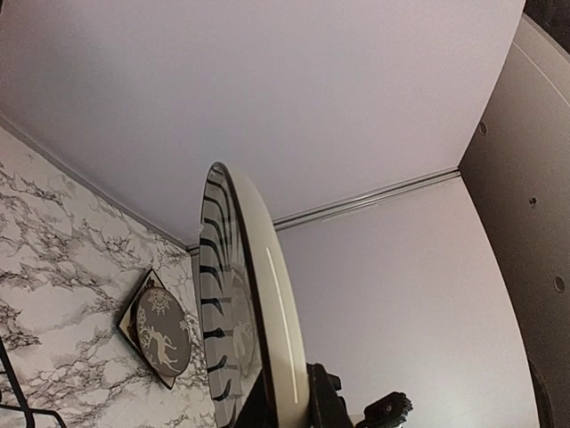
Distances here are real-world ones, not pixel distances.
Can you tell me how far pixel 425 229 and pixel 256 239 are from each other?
0.886 m

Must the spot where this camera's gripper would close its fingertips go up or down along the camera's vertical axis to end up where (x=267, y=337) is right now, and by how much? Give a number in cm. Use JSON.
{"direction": "up", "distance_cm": 2.3}

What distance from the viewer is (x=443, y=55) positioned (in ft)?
1.493

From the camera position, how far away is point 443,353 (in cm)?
71.7

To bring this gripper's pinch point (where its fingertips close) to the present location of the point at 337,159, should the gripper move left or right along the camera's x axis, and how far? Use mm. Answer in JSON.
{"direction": "right", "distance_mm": 111}

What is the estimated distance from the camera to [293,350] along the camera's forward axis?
0.074m

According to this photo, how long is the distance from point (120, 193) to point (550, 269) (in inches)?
97.30

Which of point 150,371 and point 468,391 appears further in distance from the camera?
point 468,391

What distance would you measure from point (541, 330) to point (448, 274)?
6.308ft

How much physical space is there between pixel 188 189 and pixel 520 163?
2154mm

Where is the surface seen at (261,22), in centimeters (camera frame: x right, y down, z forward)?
(-4.1, -27.4, 35.6)

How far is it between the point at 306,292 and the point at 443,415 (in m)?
0.555

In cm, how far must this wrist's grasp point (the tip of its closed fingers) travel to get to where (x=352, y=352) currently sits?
77.1

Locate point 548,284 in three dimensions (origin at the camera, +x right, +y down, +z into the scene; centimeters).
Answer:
(188.3, 47.4, 160.5)

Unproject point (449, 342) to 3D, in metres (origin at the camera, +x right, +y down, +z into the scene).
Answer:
(0.450, 0.348, 0.725)

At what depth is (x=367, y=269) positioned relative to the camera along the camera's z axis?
0.859 meters

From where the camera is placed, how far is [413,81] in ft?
1.687

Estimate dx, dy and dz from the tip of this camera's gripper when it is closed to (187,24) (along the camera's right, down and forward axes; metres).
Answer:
(-0.140, -0.315, 0.236)

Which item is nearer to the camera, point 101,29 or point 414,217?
point 101,29

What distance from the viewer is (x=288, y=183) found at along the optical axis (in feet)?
2.516

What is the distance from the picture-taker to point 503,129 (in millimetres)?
1762

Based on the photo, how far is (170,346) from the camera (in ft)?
2.046

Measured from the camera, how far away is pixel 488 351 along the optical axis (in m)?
0.685

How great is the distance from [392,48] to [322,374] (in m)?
0.512

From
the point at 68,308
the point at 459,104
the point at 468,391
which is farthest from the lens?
the point at 468,391

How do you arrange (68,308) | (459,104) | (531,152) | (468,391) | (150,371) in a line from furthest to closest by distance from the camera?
(531,152) > (468,391) > (459,104) > (150,371) > (68,308)

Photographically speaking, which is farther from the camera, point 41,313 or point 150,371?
point 150,371
